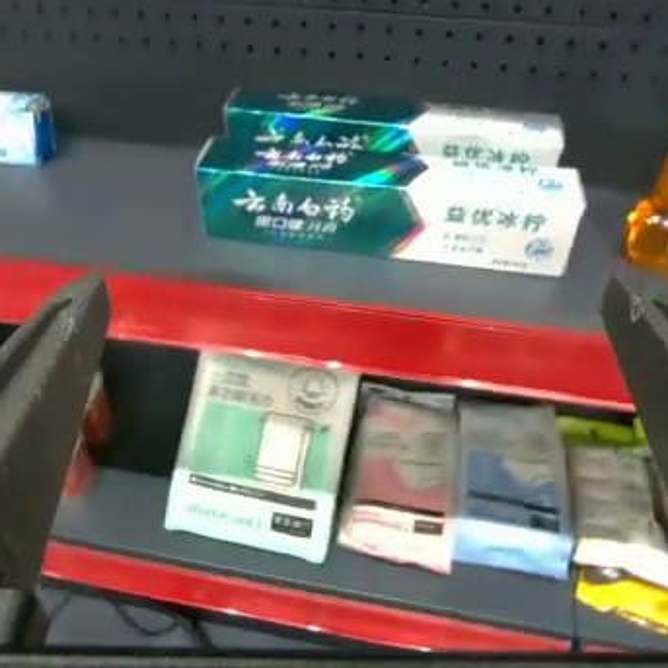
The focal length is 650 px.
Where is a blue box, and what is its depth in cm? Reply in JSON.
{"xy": [511, 530], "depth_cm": 65.2}
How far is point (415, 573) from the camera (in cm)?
65.9
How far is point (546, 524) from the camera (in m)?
0.66
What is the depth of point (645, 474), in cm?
71.2
